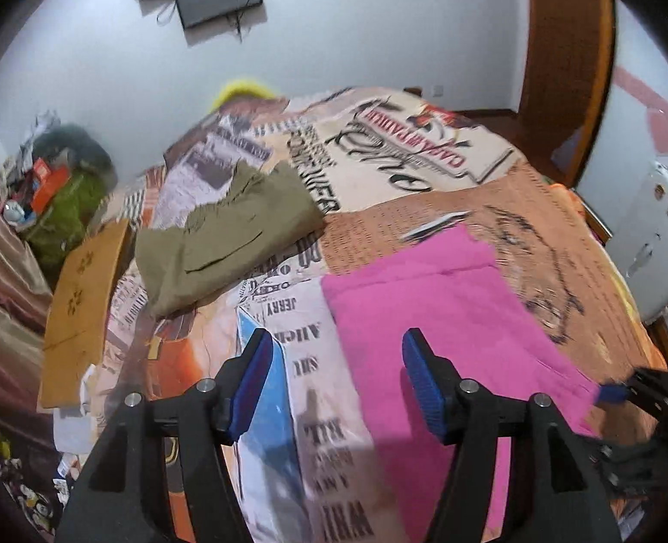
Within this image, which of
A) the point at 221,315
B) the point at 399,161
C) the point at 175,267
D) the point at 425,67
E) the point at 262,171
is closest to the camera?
the point at 221,315

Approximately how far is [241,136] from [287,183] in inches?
12.79

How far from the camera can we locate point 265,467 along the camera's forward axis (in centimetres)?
15.0

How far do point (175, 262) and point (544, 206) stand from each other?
581 mm

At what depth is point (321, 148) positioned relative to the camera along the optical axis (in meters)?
0.509

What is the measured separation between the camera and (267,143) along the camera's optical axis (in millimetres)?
525

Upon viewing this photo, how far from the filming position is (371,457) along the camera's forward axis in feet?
0.474

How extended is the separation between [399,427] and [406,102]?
0.618 metres

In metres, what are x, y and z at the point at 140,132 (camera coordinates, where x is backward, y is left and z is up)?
(-1.030, 1.085, 0.768)

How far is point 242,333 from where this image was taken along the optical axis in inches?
9.63

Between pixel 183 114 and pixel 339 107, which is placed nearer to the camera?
pixel 339 107

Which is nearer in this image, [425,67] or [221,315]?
[221,315]

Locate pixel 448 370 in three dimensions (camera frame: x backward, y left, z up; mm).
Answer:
(-83, -40, -35)

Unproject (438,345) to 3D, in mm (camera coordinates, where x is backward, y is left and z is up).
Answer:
(-182, -78, -56)

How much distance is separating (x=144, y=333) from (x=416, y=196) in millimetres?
443

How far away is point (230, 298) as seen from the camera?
0.303 m

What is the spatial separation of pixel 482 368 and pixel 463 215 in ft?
0.790

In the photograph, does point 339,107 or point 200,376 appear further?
point 339,107

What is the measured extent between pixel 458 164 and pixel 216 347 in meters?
0.454

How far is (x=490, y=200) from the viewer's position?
0.355 metres

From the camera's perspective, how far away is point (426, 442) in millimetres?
138

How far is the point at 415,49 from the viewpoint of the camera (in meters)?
1.142

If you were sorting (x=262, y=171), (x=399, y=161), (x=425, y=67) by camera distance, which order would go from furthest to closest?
(x=425, y=67) > (x=262, y=171) > (x=399, y=161)
